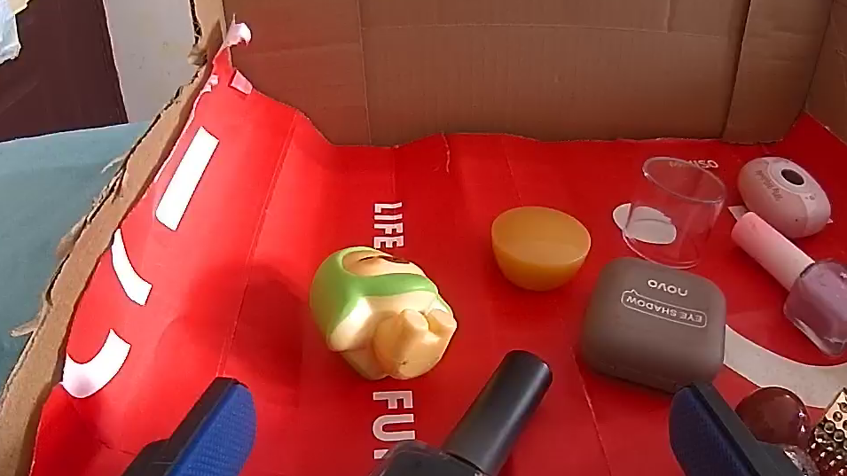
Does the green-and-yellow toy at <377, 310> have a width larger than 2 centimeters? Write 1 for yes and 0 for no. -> 1
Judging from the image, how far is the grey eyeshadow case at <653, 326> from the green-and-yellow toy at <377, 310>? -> Close to 8.5 centimeters.
